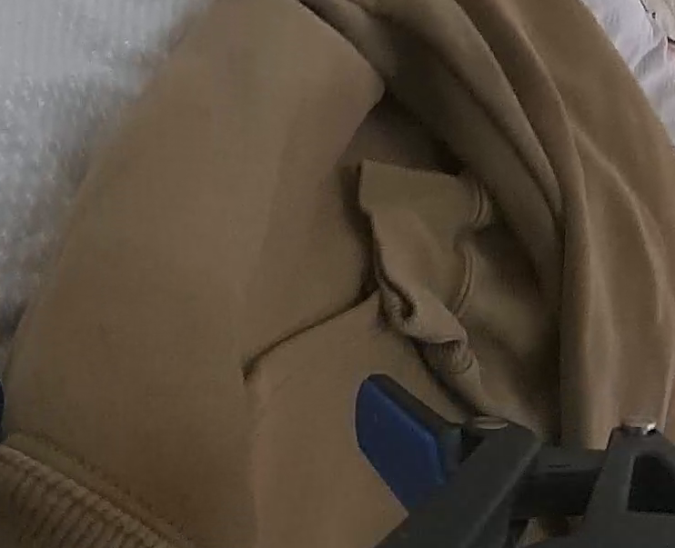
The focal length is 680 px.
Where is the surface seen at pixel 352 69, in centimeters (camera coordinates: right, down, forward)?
(0.9, -9.7, 32.0)

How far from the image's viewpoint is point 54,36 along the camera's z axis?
0.760ft

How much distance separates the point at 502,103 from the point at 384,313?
0.135 m

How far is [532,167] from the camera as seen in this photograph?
13.88 inches

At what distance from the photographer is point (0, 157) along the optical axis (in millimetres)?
200

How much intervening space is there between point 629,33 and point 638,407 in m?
0.533

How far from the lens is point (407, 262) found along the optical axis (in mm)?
322

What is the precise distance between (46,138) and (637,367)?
0.345 metres

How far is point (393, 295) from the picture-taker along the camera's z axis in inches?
12.13

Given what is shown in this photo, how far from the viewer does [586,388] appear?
350 mm

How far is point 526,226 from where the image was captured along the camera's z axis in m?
0.359

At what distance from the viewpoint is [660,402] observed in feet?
1.289

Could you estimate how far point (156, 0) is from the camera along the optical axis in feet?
0.926

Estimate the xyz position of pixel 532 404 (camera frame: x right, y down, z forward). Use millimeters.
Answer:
(109, 71, 361)

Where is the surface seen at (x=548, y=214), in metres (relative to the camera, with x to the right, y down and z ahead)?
(0.113, -0.030, 0.353)

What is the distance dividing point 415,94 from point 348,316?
0.492ft
